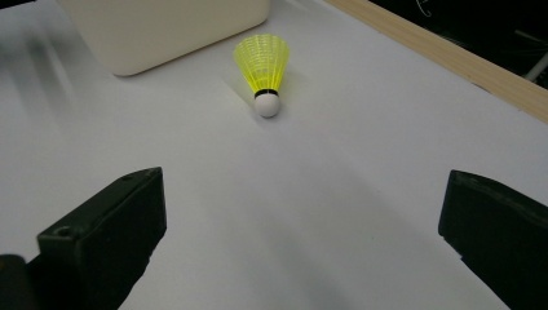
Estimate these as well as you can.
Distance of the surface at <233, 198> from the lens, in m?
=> 0.249m
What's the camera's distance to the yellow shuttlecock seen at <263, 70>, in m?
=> 0.297m
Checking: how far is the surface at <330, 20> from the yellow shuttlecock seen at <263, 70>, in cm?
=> 19.7cm
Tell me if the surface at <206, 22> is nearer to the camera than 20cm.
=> no
